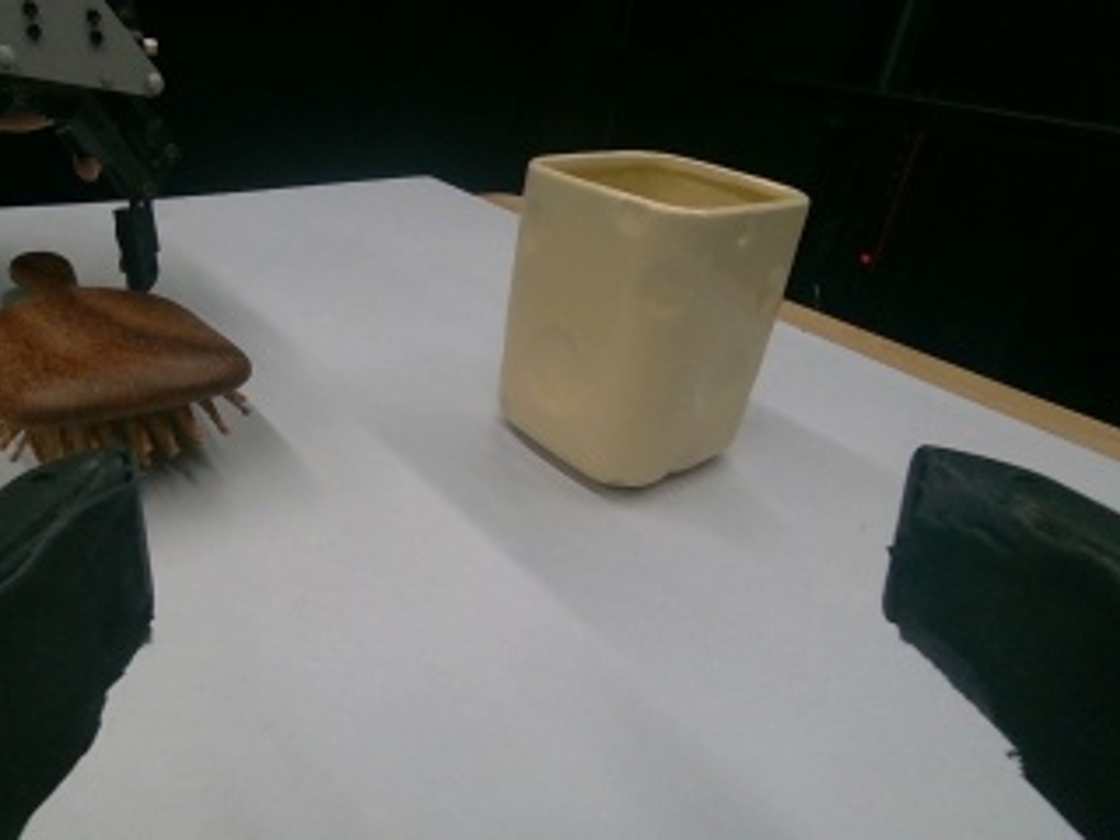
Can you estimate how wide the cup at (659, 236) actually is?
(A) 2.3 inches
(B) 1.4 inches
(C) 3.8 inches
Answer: (C) 3.8 inches
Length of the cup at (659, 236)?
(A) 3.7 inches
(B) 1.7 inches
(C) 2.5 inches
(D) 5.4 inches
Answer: (D) 5.4 inches
